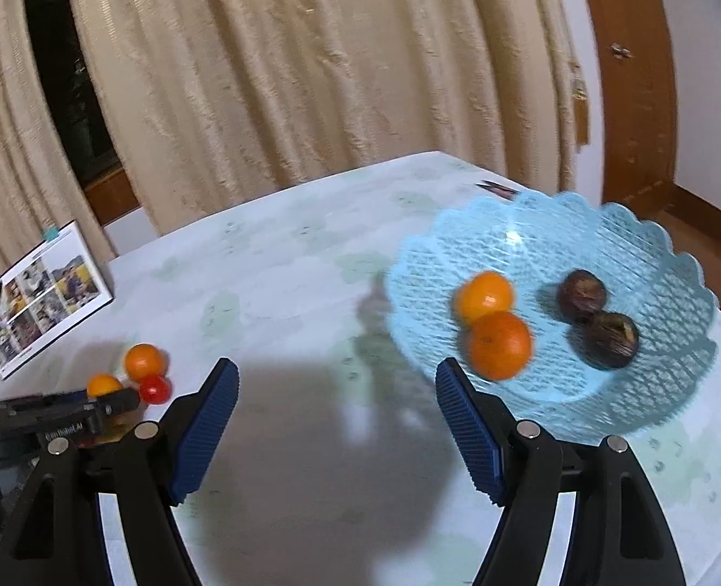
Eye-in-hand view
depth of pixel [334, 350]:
240 mm
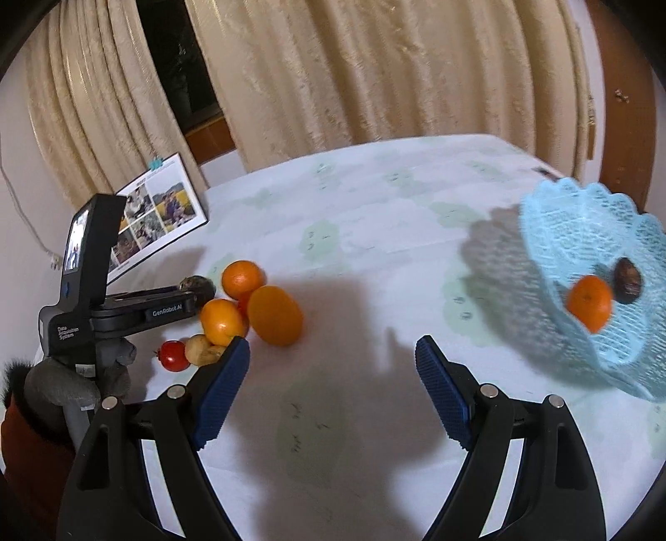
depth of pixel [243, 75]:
503 mm
